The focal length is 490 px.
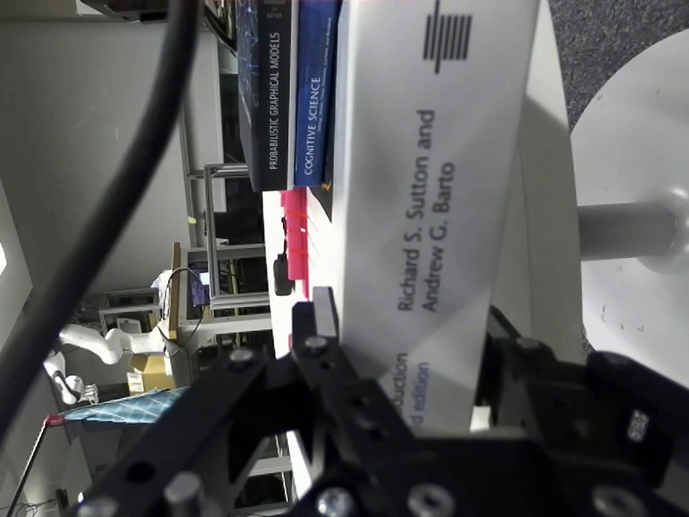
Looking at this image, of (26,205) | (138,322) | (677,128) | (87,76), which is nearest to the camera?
(677,128)

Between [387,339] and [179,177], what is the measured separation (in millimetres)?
4765

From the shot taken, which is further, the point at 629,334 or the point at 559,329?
the point at 629,334

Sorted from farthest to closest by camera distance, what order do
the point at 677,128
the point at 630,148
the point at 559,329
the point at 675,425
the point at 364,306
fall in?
the point at 630,148 > the point at 677,128 > the point at 559,329 > the point at 364,306 > the point at 675,425

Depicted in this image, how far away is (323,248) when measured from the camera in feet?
2.095

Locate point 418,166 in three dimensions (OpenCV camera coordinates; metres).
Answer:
(0.017, -0.022, 0.118)

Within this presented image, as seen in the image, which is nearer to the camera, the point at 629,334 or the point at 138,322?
the point at 629,334

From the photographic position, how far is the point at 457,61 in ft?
0.361

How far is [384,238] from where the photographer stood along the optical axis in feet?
0.405

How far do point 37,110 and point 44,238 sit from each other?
1203 mm

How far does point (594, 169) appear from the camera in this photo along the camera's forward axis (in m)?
1.151

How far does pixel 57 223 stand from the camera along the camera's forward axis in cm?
441.1

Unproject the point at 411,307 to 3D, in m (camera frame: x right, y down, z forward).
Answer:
(0.017, 0.013, 0.131)

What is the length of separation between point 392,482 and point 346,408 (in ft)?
0.066

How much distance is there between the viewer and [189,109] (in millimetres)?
4364

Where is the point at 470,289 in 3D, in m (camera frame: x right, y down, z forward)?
(0.032, 0.008, 0.130)

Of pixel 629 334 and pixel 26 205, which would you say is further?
pixel 26 205

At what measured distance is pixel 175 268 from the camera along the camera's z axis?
2975 mm

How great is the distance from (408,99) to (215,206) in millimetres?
4707

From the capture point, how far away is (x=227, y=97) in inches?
174.31

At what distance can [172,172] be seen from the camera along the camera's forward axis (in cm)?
451.3

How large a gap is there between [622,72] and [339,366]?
3.842 ft
